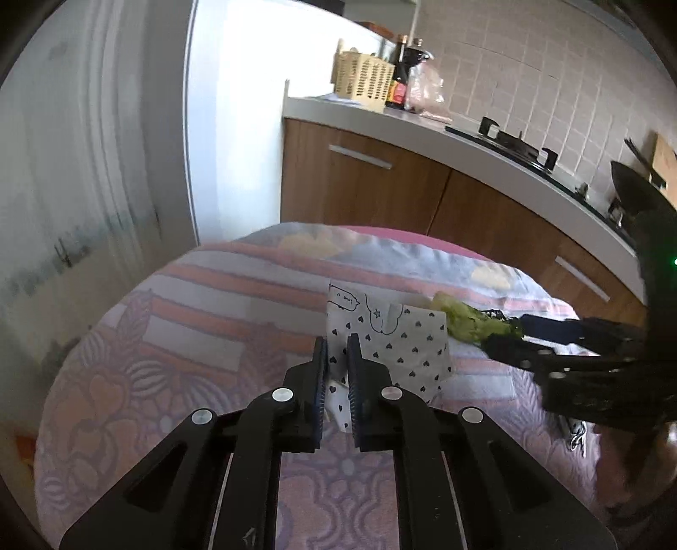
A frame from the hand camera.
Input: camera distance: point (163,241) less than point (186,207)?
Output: nope
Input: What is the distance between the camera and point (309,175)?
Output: 0.573 m
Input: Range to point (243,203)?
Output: 0.573 m
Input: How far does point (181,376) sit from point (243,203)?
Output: 0.527 m
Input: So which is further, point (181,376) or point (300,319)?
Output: point (300,319)
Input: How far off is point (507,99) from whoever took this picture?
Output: 0.597 m
